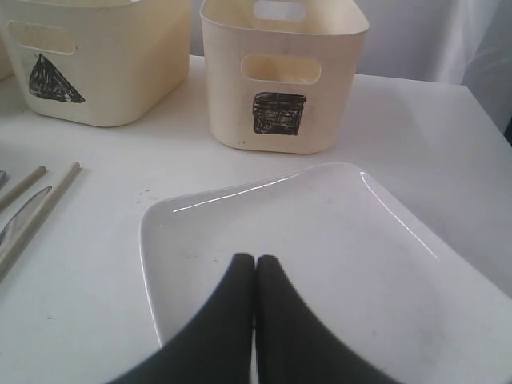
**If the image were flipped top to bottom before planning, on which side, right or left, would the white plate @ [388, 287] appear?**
Right

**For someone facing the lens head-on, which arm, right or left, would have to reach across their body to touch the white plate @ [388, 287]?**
Right

